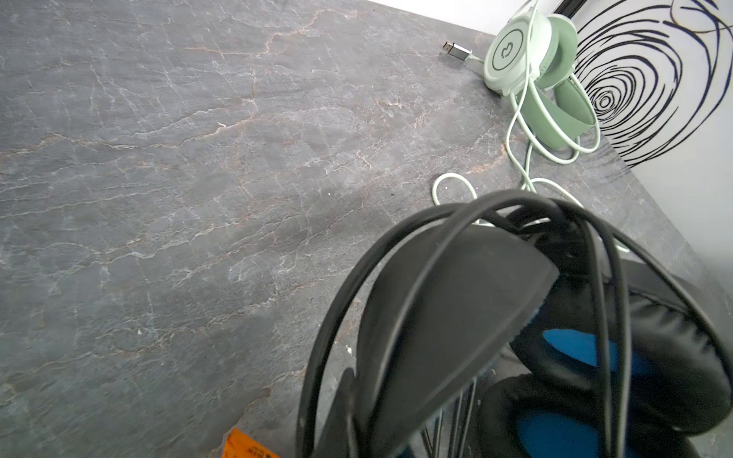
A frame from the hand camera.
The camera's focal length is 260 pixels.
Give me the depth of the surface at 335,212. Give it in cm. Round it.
22 cm
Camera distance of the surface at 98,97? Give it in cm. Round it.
19 cm
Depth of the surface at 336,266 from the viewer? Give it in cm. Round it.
20 cm
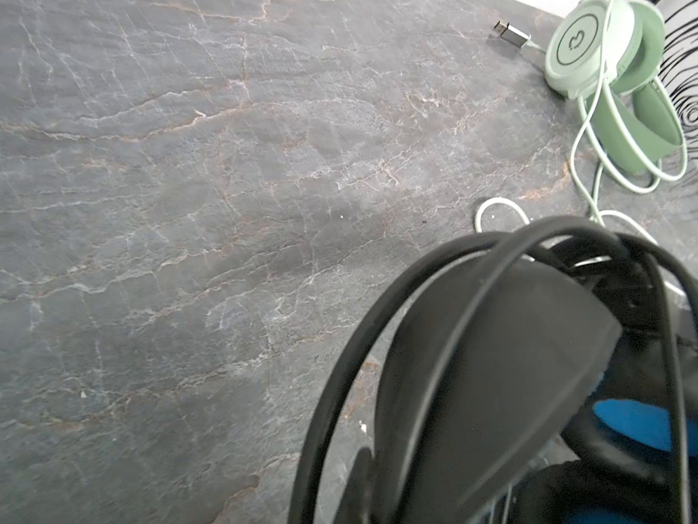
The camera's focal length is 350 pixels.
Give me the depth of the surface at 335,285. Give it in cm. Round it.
21 cm
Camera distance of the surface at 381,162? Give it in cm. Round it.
27 cm
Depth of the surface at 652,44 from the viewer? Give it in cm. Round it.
39 cm
